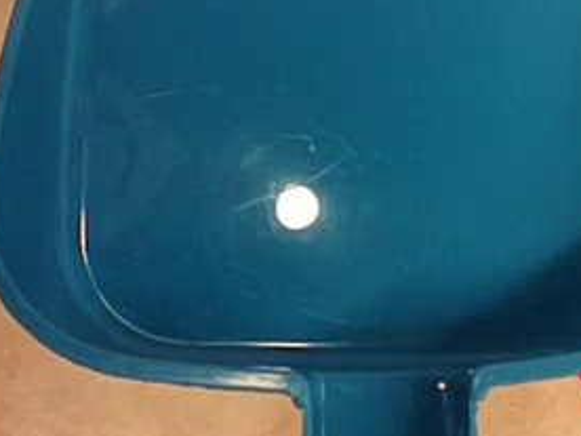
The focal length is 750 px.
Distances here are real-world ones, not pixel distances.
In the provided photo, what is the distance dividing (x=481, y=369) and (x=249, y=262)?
0.153ft

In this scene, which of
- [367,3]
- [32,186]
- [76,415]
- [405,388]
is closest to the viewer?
[405,388]

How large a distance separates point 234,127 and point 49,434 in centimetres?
30.1

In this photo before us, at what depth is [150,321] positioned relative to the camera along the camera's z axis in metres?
0.116

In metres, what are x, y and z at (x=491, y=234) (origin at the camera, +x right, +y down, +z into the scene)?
(0.032, 0.003, 0.118)

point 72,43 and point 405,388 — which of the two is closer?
point 405,388

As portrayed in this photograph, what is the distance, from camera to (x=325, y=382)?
0.270 ft

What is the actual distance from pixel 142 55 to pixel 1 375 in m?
0.308

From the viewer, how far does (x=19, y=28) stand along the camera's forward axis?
107mm

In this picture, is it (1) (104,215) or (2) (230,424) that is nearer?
(1) (104,215)

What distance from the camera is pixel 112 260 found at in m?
0.119

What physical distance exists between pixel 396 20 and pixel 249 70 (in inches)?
1.09

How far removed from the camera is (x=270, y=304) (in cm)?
11.6

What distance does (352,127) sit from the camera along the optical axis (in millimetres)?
123

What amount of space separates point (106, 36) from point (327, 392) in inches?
3.12

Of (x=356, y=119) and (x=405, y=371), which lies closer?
(x=405, y=371)

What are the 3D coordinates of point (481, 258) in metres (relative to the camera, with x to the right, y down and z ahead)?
(0.030, 0.007, 0.117)

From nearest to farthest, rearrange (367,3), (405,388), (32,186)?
(405,388), (32,186), (367,3)

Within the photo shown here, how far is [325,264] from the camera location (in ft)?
0.386

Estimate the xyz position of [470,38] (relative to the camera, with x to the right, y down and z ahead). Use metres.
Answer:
(0.032, -0.031, 0.126)

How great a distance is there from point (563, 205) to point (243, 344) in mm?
57

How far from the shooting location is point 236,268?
0.386 ft

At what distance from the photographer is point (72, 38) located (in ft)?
0.415
